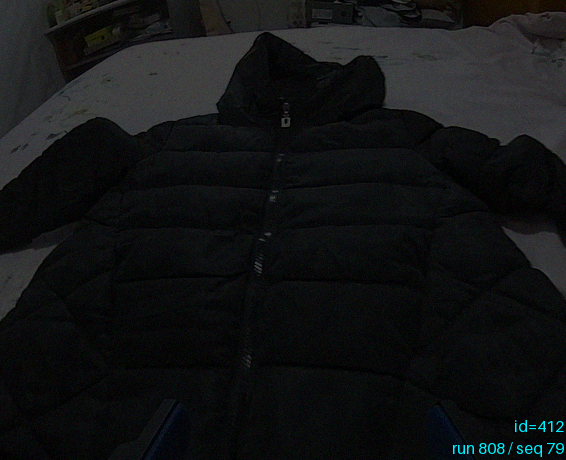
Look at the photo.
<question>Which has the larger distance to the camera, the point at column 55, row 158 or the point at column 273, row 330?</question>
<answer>It's the point at column 55, row 158.</answer>
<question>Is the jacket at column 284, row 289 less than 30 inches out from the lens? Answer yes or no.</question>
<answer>yes</answer>
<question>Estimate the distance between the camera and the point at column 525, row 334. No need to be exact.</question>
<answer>The camera is 8 inches from the point at column 525, row 334.</answer>
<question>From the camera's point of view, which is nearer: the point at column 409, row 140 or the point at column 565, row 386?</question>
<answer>That's the point at column 565, row 386.</answer>
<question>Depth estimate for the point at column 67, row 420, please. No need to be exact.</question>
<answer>Depth: 8 inches.</answer>
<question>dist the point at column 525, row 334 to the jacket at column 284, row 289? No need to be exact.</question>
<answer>Best guess: 7 inches.</answer>
